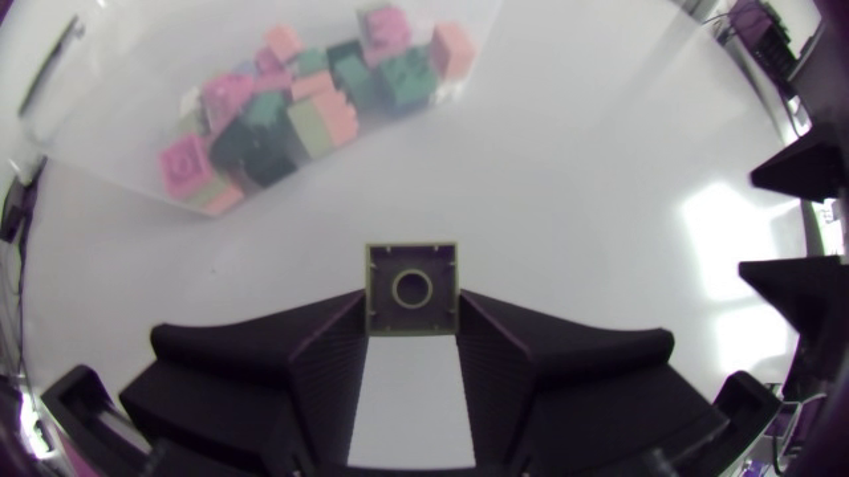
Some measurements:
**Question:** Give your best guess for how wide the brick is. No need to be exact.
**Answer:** I'd say 0.03 metres.

